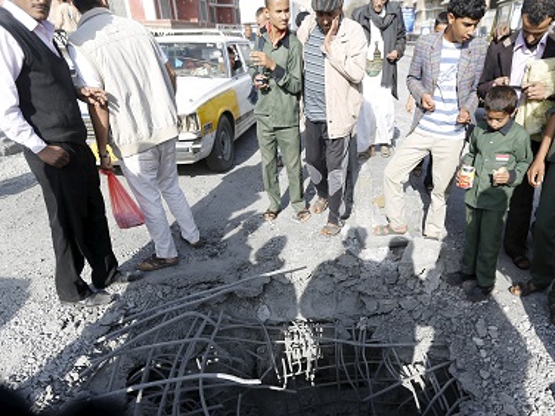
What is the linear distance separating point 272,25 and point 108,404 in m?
3.43

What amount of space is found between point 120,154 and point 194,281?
109 centimetres

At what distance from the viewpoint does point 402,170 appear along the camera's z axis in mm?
3258

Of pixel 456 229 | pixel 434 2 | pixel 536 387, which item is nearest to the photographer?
pixel 536 387

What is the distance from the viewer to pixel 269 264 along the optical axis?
350cm

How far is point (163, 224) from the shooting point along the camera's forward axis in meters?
3.42

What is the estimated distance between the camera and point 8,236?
439cm

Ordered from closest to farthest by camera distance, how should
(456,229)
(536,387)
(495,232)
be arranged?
(536,387), (495,232), (456,229)

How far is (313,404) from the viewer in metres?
3.20

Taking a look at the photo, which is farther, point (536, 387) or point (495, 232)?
point (495, 232)

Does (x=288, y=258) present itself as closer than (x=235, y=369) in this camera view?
No

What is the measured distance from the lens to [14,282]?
355cm

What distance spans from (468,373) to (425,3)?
2412 inches

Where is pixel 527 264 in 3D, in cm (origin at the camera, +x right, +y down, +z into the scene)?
(204, 46, 310)

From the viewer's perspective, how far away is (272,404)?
3237 millimetres

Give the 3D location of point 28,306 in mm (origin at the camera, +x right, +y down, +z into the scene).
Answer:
(-1756, 708, 3225)

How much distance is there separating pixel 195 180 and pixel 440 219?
134 inches

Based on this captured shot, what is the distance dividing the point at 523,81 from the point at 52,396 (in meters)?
3.73

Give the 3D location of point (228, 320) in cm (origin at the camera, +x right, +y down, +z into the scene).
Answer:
(-35, 83, 309)

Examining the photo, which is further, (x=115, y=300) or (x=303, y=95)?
(x=303, y=95)

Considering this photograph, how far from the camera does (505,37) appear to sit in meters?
3.44

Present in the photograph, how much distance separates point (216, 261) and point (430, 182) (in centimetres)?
255

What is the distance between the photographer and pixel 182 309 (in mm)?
3105
